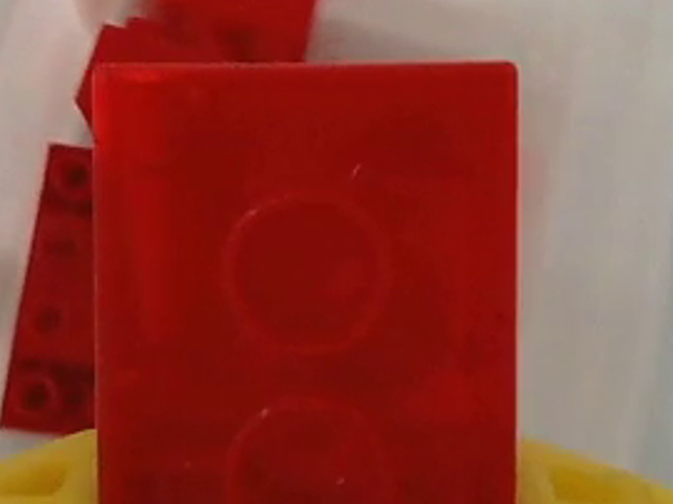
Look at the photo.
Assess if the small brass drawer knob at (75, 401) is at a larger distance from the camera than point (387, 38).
not in this picture
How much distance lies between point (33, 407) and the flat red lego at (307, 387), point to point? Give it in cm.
14.9
